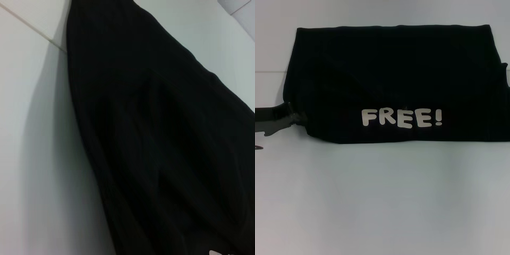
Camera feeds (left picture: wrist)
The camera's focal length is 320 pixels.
How long would a straight line from the black shirt at (168, 149) to the spot at pixel (218, 56) be in cm? Just the number.

36.1

Check: the black shirt at (168, 149) nearer than 70 centimeters to camera?

Yes.

i need the depth for the spot at pixel (186, 185)
Answer in cm. Just the number.

32.5

At what distance from the camera does the spot at pixel (11, 130) appear in cm? Just the number.

21.1

Say the depth of the spot at pixel (152, 159). Answer in cm. Just the number.

30.1

